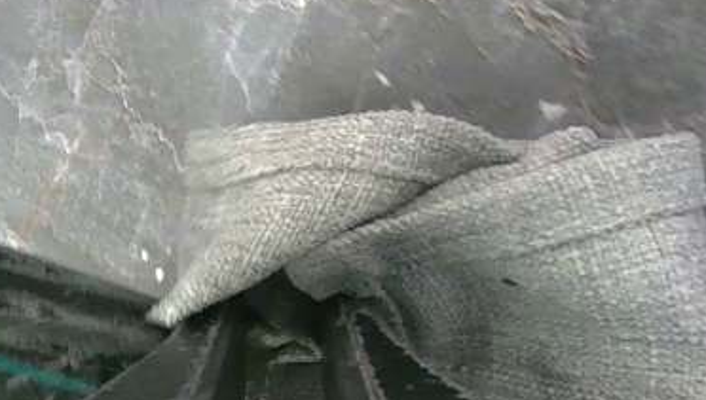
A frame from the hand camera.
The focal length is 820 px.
The depth at the napkin at pixel column 517, row 256 is 0.128 metres.
The distance between the lens and the spot at pixel column 676, row 107 is 0.130 metres.
In terms of distance to the camera, between the spot at pixel column 251, row 97 and the spot at pixel column 274, row 281 the larger belongs to the spot at pixel column 251, row 97.
Looking through the camera, the spot at pixel column 369, row 351 is about 0.106 metres away.
